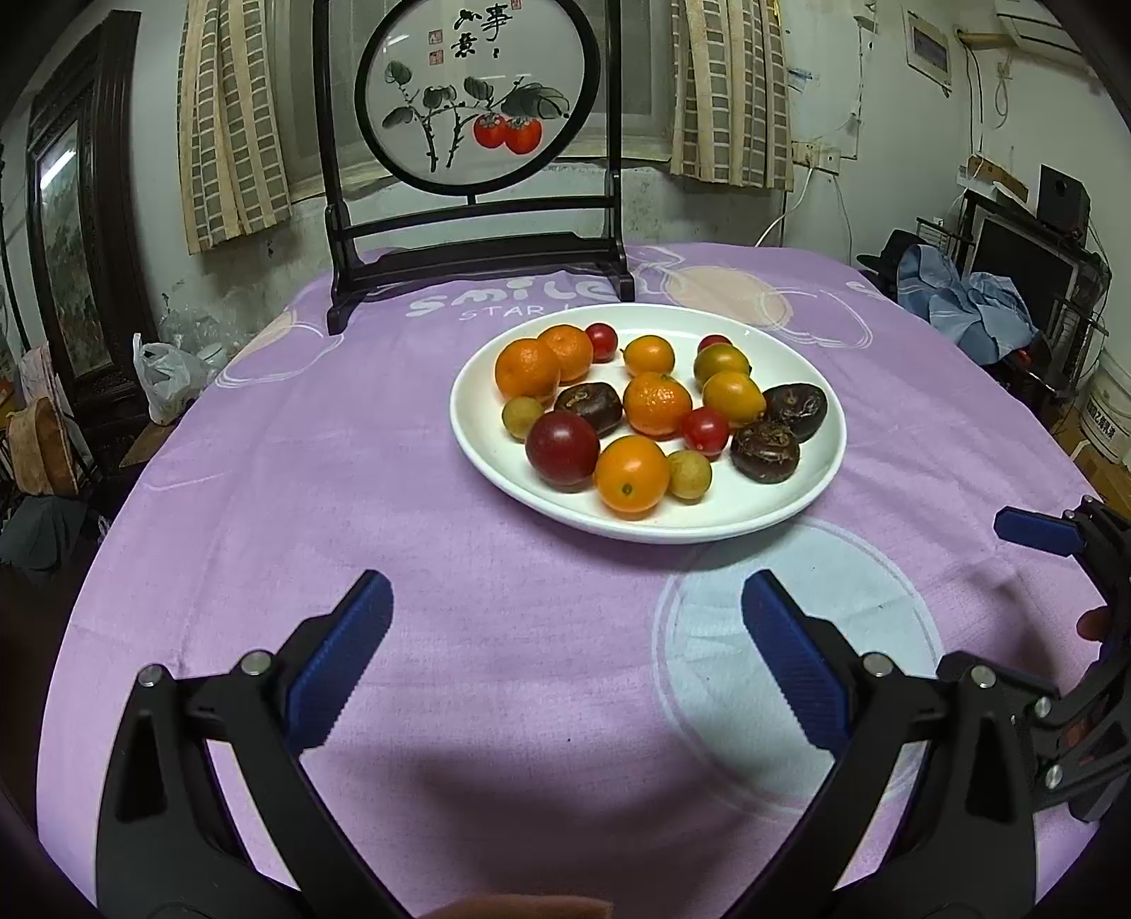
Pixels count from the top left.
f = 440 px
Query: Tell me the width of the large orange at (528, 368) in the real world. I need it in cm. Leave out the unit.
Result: 4.3
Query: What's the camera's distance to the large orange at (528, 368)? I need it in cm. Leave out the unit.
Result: 27.4
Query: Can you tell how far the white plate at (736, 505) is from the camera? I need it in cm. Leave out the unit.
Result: 22.1
